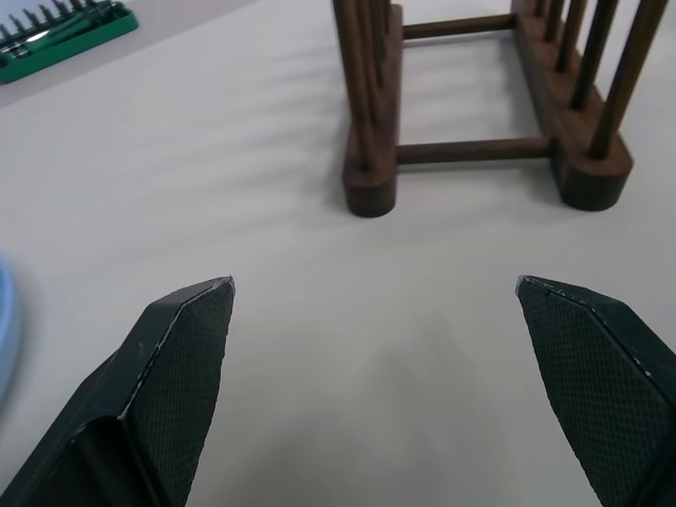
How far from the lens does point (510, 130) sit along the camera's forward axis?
207 millimetres

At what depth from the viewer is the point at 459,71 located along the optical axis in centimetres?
25.3

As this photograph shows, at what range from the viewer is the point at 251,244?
0.178 m

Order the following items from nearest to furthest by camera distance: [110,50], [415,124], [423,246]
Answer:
1. [423,246]
2. [415,124]
3. [110,50]

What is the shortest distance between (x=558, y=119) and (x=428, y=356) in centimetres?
12.3

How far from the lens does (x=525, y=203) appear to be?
0.171 meters

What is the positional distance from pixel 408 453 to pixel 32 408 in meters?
0.129

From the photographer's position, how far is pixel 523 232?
0.160m

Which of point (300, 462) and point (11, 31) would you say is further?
point (11, 31)

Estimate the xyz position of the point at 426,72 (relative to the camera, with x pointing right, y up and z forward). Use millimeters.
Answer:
(54, 114, 258)

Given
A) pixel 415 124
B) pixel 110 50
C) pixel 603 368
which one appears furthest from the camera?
pixel 110 50

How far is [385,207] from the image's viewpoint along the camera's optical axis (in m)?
0.176

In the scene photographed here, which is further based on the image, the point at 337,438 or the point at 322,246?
the point at 322,246

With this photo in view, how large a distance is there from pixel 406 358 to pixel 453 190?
0.086 metres

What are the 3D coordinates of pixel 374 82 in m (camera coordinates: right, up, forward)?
(0.016, 0.076, 0.181)

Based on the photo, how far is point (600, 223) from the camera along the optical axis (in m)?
0.158

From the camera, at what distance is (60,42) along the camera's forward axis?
0.412m

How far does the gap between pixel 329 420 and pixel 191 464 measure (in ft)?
0.164

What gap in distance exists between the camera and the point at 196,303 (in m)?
0.081

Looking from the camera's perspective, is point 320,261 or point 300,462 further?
point 320,261

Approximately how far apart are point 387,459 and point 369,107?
121mm

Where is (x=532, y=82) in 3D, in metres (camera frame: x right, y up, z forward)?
(0.104, 0.093, 0.221)

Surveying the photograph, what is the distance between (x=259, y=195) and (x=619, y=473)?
171 mm
